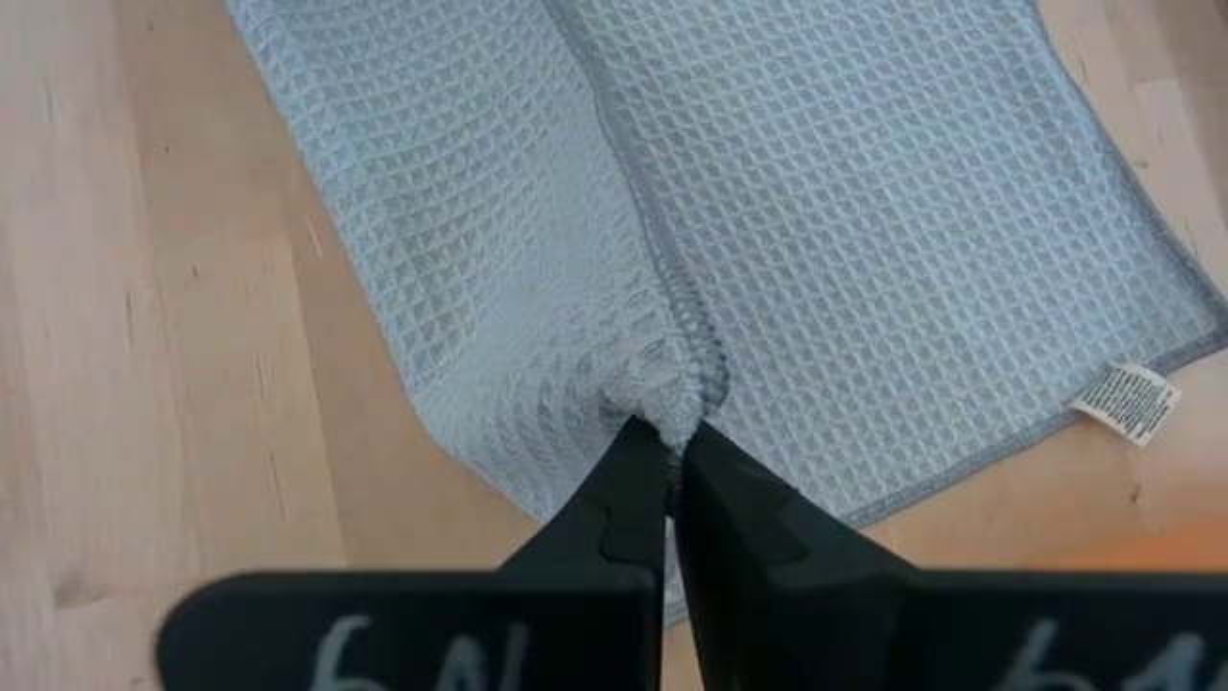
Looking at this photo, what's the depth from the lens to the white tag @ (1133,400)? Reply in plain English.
The z-distance from the camera to the white tag @ (1133,400) is 225 mm.

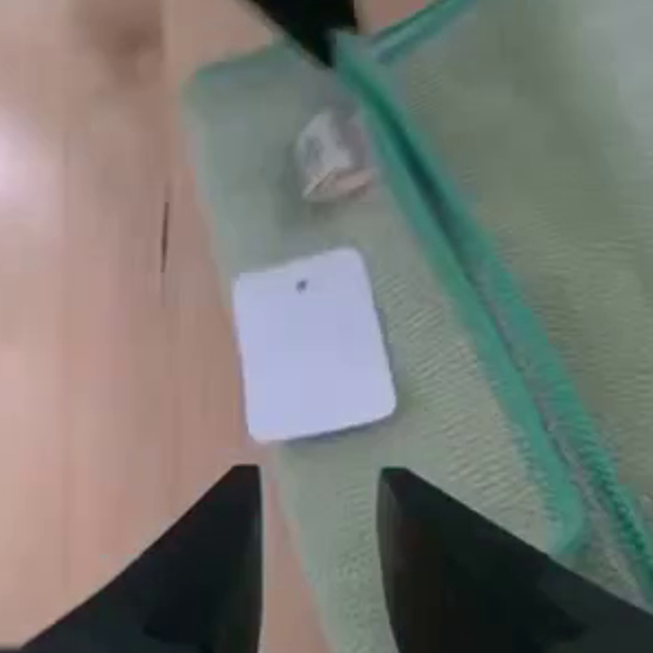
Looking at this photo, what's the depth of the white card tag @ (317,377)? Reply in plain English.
The z-distance from the camera to the white card tag @ (317,377) is 192 mm.

